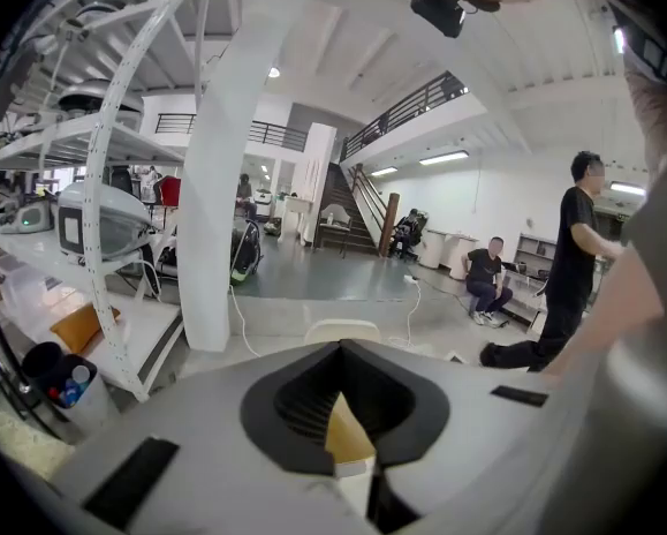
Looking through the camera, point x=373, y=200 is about 11.7 feet away.
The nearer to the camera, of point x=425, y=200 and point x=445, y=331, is point x=445, y=331.
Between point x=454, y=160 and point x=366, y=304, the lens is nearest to point x=366, y=304.
